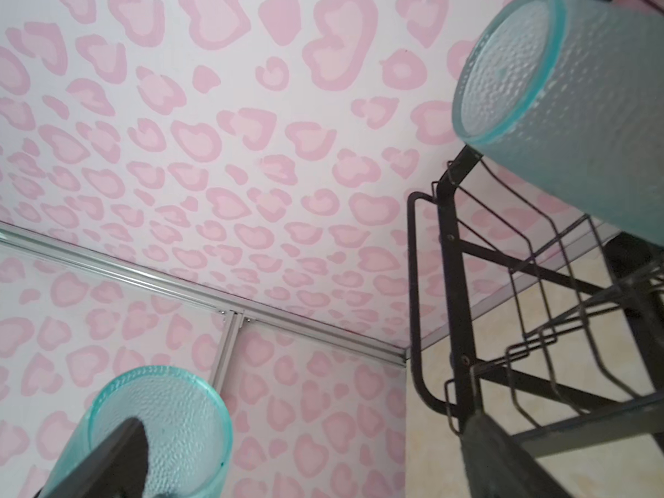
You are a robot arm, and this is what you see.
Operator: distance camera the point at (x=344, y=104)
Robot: Around 41.5 cm.
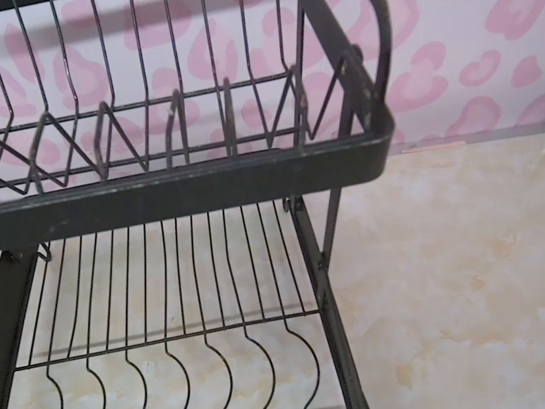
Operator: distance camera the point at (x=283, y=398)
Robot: Around 30.1 cm.
